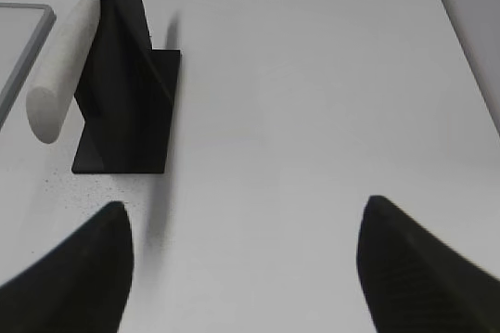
**Question:** How much does the wrist need to advance for the fingertips to be even with the black stand at (125, 92) (cm)? Just the number.
**Answer:** 26.1

**Question:** From the tips of the fingers, how far forward along the approach axis is the white handle (cm)? Just the number.
**Answer:** 14.1

**Question:** Before grasping the white handle, should you move the gripper right? True or false?
**Answer:** false

**Question:** how much do we shift the wrist sideways to center the fingers on the black stand at (125, 92)
I need it in cm. Just the number. Positive means right.
**Answer:** -9.6

